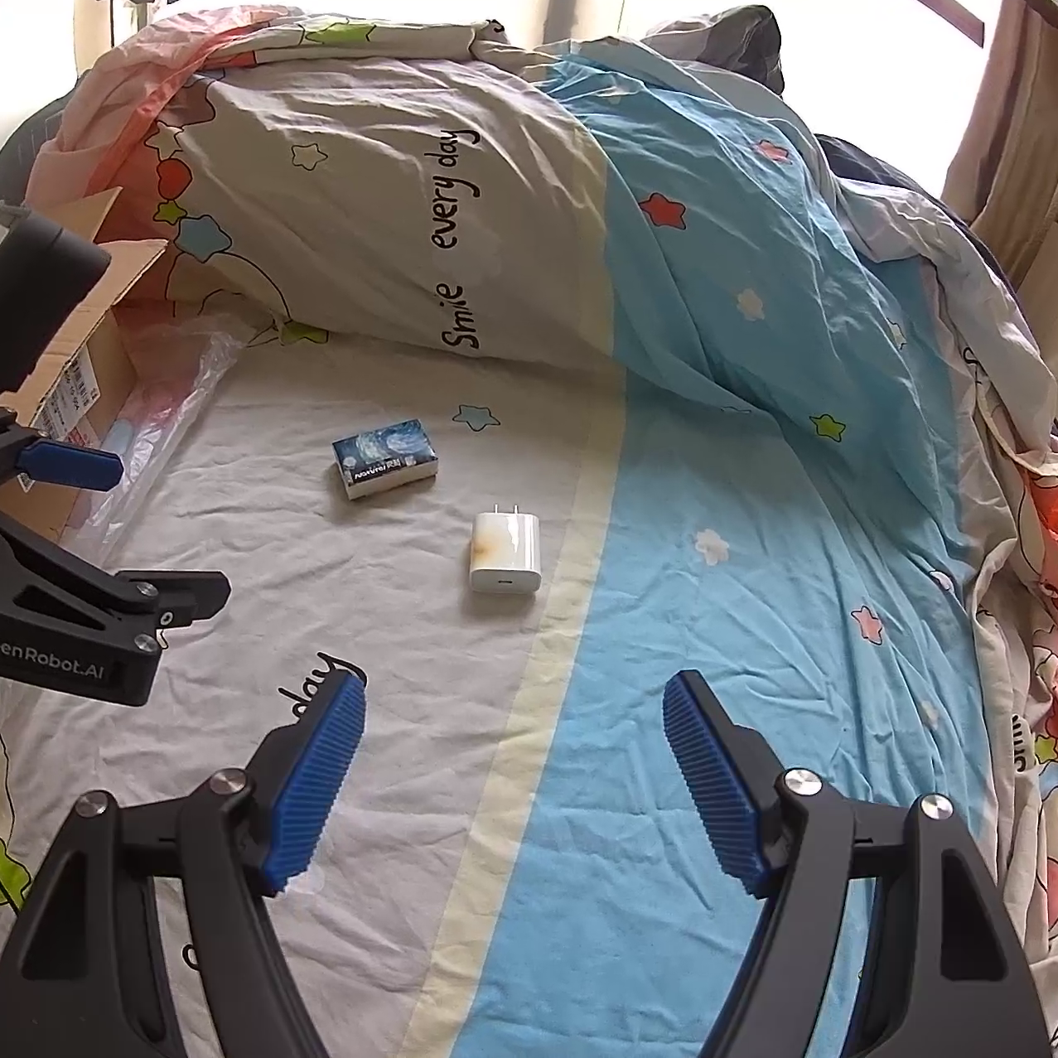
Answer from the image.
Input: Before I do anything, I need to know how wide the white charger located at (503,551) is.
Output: 4.0 cm.
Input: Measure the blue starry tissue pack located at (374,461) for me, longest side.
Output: 6.4 cm.
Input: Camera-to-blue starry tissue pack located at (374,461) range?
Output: 32.4 cm.
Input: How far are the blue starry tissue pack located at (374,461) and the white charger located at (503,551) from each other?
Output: 10.7 cm.
